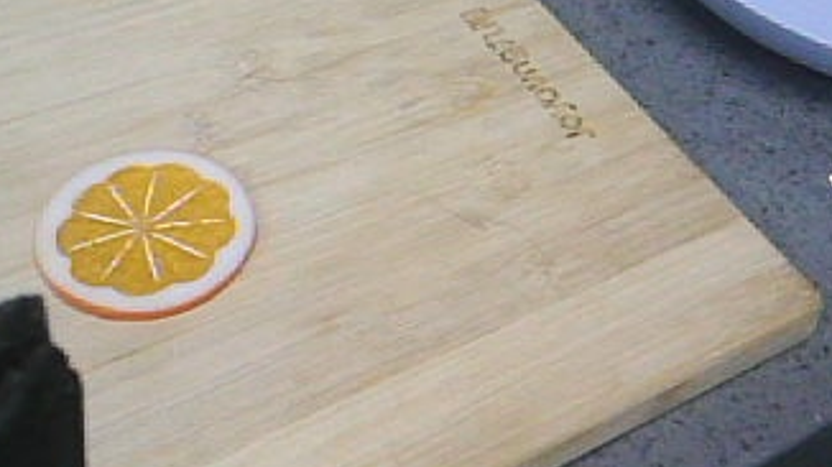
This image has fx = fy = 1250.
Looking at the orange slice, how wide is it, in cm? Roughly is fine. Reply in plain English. The span of the orange slice from edge to edge is 6 centimetres.
